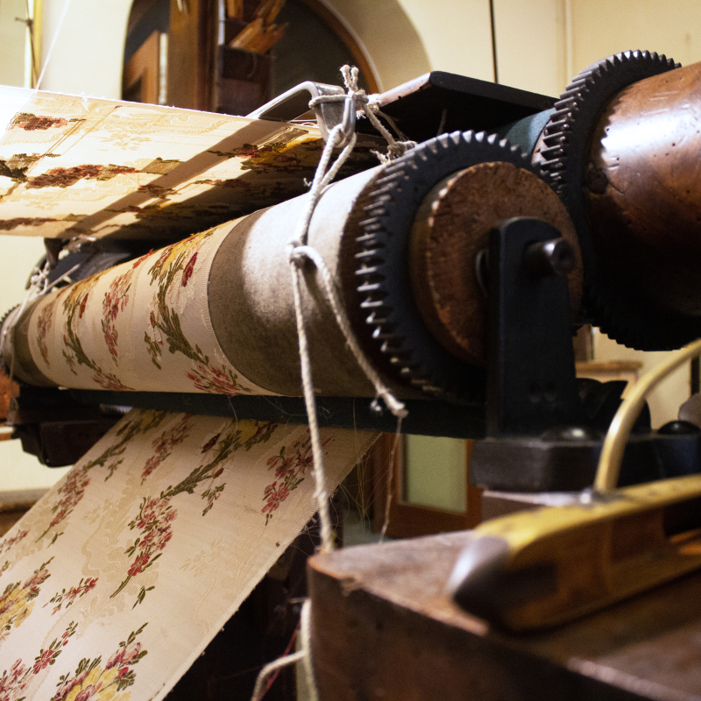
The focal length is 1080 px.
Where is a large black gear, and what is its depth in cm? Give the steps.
Pixel: (392, 263)
Endpoints: (403, 381), (432, 139)
Span in the image = √((432 − 403)² + (381 − 139)²) = 244 px
Physical span ≈ 17.1 cm
Depth = focal length × physical span / span in the image = 1080 × 17.1 / 244 = 75.7 cm
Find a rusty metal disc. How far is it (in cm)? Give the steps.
Pixel: (465, 238)
Endpoints: (434, 335), (514, 165)
Span in the image = √((514 − 434)² + (335 − 165)²) = 188 px
Physical span ≈ 13.1 cm
Depth = focal length × physical span / span in the image = 1080 × 13.1 / 188 = 75.3 cm
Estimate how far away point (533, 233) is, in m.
0.747
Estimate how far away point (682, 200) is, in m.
0.803
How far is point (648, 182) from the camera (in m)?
0.821
